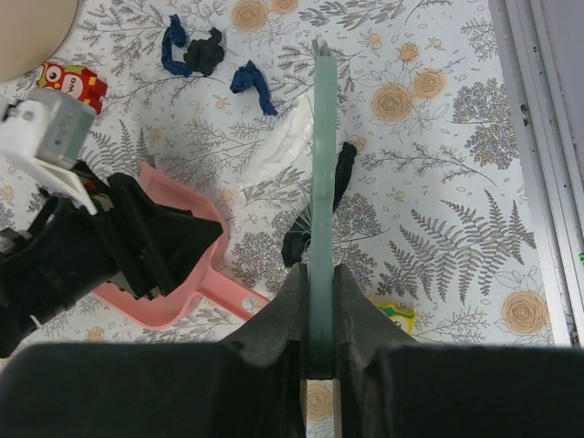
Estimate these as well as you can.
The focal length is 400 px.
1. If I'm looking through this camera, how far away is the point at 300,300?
10.7 centimeters
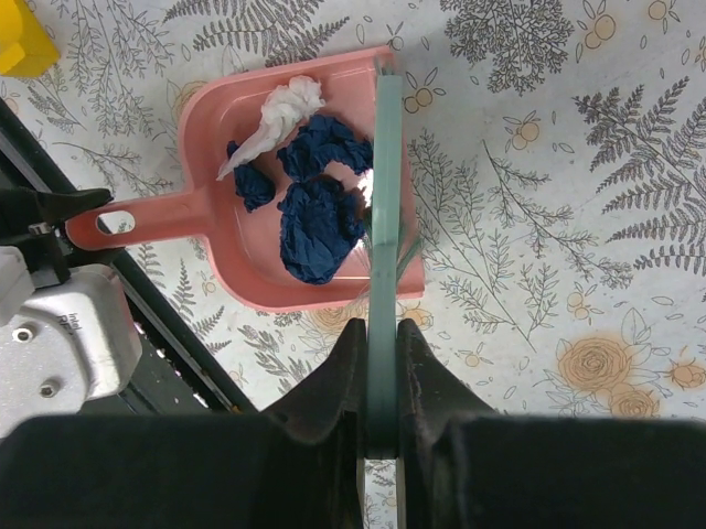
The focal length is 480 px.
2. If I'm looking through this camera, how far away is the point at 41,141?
33.4 centimeters
